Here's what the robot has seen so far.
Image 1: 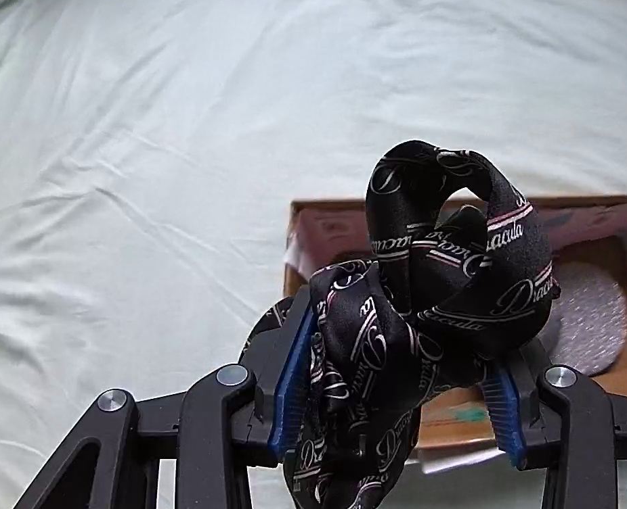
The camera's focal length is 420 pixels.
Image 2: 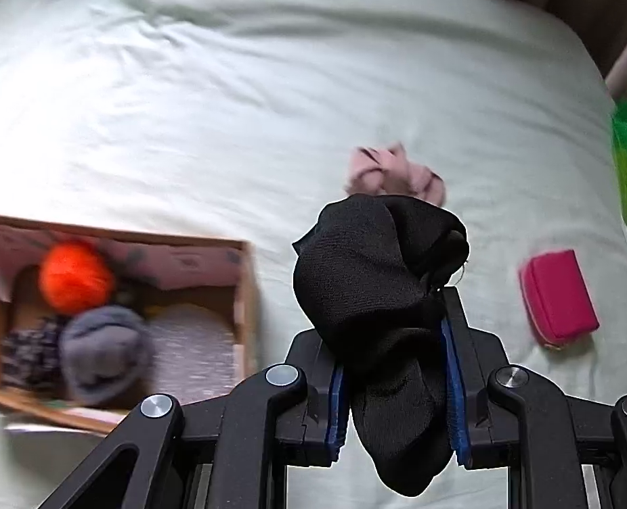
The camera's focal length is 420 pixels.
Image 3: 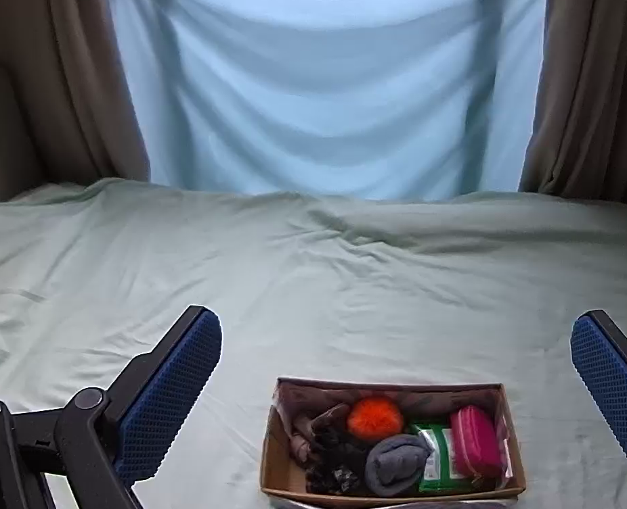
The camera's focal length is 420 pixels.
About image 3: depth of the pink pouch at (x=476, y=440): 47.8cm
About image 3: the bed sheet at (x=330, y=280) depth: 83.5cm
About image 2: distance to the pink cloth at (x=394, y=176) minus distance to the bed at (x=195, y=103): -8.2cm
